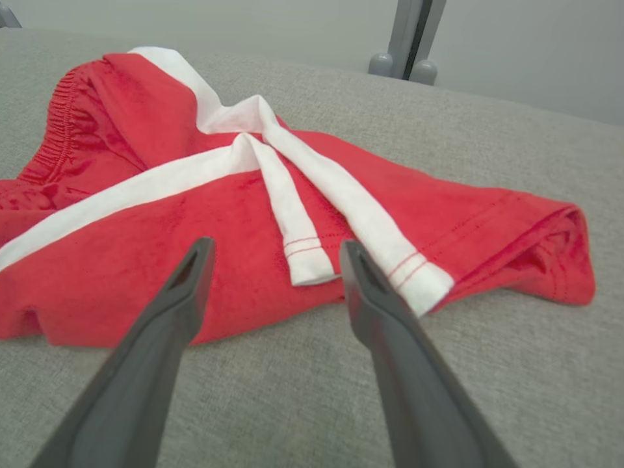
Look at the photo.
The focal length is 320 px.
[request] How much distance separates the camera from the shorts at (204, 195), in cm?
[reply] 15.1
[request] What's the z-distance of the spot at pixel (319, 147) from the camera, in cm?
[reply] 17.6
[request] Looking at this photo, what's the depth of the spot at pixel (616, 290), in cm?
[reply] 16.5
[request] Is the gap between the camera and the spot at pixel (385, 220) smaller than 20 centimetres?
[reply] Yes.
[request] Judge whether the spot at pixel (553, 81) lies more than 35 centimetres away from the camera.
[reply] Yes.
